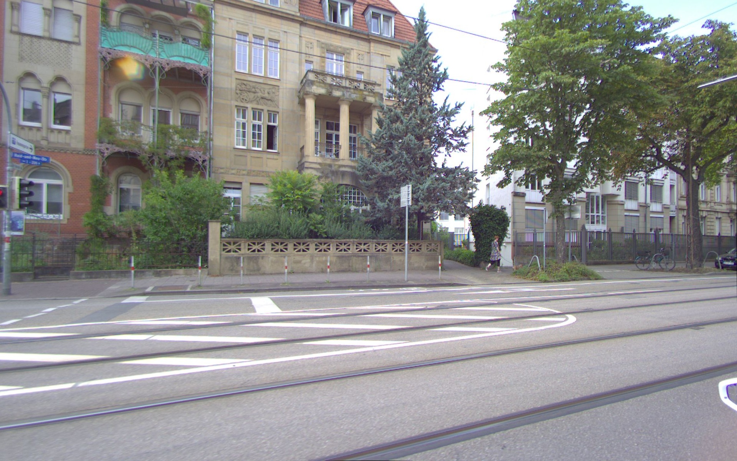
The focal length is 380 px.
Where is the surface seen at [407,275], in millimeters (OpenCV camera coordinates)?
(1421, 1580, 14863)

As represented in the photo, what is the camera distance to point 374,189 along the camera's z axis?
18901 millimetres

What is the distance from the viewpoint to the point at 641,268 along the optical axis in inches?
780

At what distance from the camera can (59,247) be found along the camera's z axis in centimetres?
1511

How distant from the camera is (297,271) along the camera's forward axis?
15.4 metres

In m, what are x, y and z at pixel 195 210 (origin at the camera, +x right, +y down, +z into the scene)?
(-6.86, -0.84, 14.78)

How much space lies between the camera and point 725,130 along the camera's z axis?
2335cm

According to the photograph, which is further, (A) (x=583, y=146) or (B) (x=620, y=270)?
(B) (x=620, y=270)

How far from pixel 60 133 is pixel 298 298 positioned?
1597 cm

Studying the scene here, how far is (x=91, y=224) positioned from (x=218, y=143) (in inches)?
277

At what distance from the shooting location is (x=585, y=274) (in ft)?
54.6

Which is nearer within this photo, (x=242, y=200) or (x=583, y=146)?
(x=583, y=146)

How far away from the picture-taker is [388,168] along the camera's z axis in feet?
55.5

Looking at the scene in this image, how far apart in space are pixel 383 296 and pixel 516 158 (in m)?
10.9

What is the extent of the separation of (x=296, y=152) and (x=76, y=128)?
10.3 meters

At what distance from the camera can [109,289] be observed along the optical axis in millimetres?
10901

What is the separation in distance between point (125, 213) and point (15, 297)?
240 inches

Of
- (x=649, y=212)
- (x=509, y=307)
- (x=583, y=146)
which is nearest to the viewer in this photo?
(x=509, y=307)

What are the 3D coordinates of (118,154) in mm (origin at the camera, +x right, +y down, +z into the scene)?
(-12251, -3646, 18281)

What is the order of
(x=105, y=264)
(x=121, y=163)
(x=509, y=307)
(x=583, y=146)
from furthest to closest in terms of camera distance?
(x=121, y=163), (x=583, y=146), (x=105, y=264), (x=509, y=307)

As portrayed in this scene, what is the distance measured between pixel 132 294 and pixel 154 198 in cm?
672

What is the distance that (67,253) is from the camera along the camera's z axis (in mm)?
14985

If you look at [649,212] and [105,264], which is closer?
[105,264]
